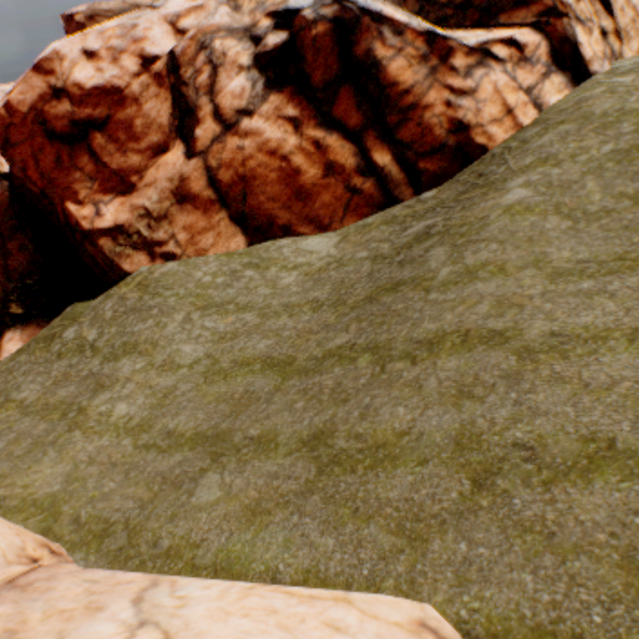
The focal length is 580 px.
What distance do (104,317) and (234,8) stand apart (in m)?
14.9

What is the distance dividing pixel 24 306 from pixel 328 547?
2459 centimetres

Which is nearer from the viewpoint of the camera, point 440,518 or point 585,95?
point 440,518

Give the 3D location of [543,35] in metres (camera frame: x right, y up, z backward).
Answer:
(9.02, 11.59, -24.68)

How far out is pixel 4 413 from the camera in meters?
19.0

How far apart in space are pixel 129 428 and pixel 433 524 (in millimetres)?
9733

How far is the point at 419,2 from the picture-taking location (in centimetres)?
2574

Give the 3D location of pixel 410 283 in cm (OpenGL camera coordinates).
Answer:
(244, 100, -1642)

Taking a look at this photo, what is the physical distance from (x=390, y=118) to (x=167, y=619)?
21.4m

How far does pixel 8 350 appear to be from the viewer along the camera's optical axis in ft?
90.9

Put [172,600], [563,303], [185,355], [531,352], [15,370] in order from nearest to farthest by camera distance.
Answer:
[172,600] < [531,352] < [563,303] < [185,355] < [15,370]

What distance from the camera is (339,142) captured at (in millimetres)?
23917

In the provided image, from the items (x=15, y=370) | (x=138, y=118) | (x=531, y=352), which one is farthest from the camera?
(x=138, y=118)

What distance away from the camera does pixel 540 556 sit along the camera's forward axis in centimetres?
756

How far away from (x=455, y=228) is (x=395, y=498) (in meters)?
10.9

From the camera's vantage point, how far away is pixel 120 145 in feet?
83.1

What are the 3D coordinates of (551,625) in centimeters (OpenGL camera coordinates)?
(255, -342, -673)

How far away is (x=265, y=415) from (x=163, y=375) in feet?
18.2

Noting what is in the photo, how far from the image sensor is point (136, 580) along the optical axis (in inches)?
284

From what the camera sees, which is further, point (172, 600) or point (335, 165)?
point (335, 165)

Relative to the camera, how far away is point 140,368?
60.7ft

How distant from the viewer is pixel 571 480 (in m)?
8.41

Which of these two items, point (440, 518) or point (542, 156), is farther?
point (542, 156)
